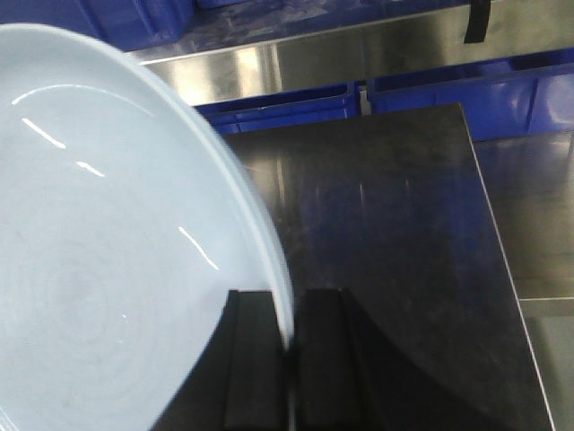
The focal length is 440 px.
> Is the distance from the camera to the plates at column 108, row 252 smaller than the distance from the camera to the point at column 423, row 253? Write 1 for yes and 0 for no.
1
> What's the distance from my viewpoint to the point at column 298, row 65, in cm? A rough figure will do.
about 46 cm
> Camera-to-point at column 3, row 392 range, in cm? A rough figure will do.
about 17 cm
> Report the depth value at the point at column 33, row 209. [cm] A rough figure will do.
about 17 cm
> Tell me the distance from the viewpoint to the point at column 183, row 303. [cm] A rough figure will do.
about 16 cm
> Q: distance between the plates at column 108, row 252 and the point at column 33, row 209, in cm? A rough figure will do.
about 3 cm
> Identify whichever of the point at column 351, row 221 and the point at column 460, row 285 lies farther from the camera.
the point at column 351, row 221
> Can you estimate how far the point at column 460, row 285 is from the point at column 351, row 221, in cm? A rough figure will do.
about 11 cm
